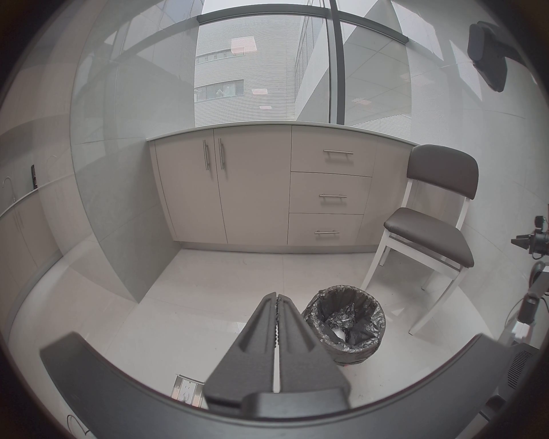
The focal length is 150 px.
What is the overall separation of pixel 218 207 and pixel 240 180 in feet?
0.674

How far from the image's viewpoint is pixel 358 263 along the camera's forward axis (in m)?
0.894

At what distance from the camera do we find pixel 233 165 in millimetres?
696

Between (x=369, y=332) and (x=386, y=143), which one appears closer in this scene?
(x=369, y=332)

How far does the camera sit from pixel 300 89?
0.877m

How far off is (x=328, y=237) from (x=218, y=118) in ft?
4.031

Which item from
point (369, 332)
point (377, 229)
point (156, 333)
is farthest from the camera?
point (377, 229)

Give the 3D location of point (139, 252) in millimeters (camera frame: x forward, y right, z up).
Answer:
(608, -723, -176)

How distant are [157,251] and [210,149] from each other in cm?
69.2

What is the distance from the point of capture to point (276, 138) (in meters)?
0.634

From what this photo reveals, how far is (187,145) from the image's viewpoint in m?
0.646

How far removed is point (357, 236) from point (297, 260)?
0.422 metres

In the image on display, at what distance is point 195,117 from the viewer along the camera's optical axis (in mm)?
1017

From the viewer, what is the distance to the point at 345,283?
2.503ft

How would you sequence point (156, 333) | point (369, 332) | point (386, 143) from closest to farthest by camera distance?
point (369, 332) < point (156, 333) < point (386, 143)

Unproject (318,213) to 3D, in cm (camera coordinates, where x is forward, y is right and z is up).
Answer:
(80.5, 24.5, 3.0)

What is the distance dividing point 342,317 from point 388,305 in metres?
0.412

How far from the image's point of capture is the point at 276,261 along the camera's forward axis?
0.948m

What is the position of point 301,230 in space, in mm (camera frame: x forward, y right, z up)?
(855, 160, -64)

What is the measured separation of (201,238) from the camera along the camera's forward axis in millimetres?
902

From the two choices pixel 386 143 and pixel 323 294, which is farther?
pixel 386 143

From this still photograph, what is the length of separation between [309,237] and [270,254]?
30.6 cm
